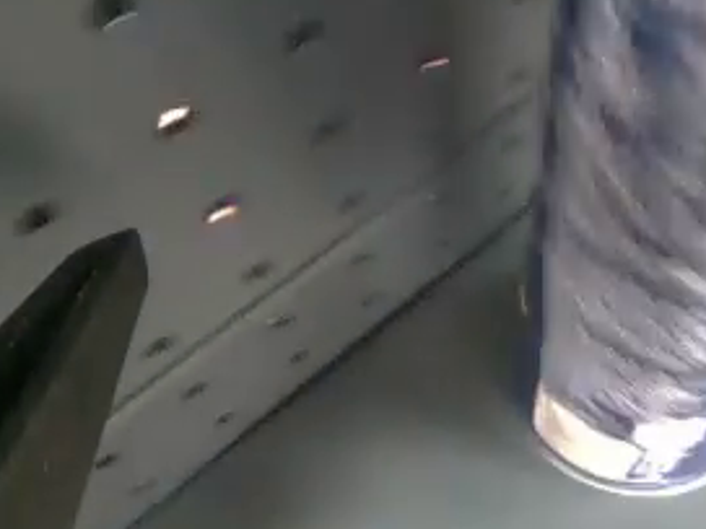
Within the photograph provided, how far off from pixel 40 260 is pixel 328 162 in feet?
0.184

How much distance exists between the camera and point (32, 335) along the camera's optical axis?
4.05 inches

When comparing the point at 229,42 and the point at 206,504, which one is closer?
the point at 229,42

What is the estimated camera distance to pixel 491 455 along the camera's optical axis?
220 millimetres

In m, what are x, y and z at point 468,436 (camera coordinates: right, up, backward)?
(0.031, -0.046, -0.222)

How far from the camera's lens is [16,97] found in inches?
4.32

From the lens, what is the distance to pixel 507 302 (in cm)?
23.7

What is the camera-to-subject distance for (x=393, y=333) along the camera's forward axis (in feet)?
0.775

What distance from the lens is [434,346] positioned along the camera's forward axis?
0.767 feet

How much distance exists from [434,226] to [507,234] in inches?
1.62

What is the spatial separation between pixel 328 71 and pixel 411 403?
0.360ft

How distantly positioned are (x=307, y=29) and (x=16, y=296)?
0.061 m

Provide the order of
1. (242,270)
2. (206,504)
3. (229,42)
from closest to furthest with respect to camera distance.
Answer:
(229,42) < (242,270) < (206,504)

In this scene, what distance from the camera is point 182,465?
0.214 metres

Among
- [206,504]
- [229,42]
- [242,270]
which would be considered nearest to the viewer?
[229,42]

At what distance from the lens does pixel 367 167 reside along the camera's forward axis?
174mm

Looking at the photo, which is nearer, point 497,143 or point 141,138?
point 141,138

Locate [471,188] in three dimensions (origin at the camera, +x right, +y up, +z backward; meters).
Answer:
(0.030, 0.019, -0.211)

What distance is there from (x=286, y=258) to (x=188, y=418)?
0.162 feet

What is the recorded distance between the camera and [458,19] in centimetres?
15.8

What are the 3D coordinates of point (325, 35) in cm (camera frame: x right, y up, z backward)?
(-0.4, 3.7, -13.9)
